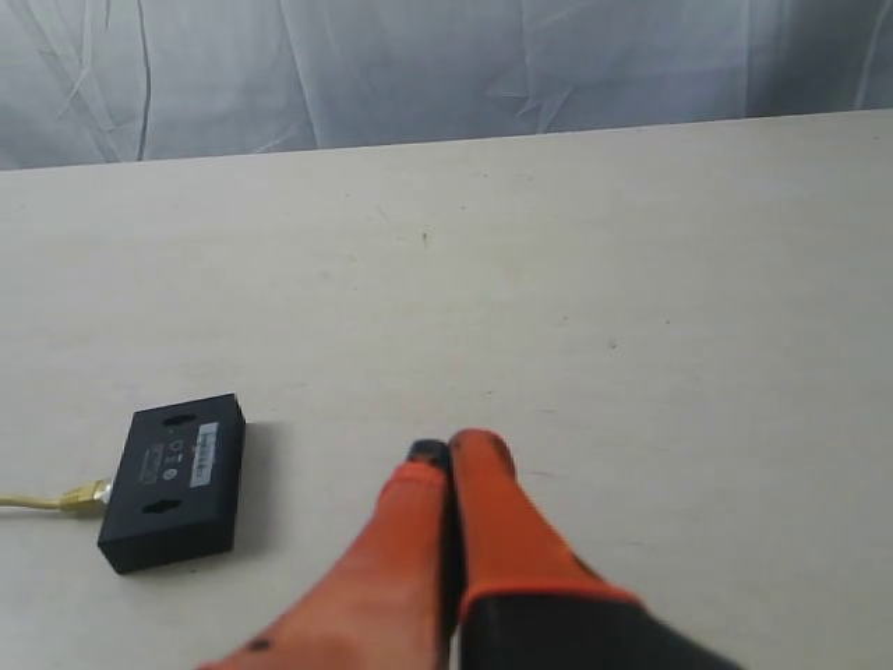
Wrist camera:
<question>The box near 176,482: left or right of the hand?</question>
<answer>I'm going with left.</answer>
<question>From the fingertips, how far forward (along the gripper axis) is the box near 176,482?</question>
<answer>Approximately 6.9 in.</answer>
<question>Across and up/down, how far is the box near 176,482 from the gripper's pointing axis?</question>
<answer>Shift 4.9 in left and 4.6 in down.</answer>
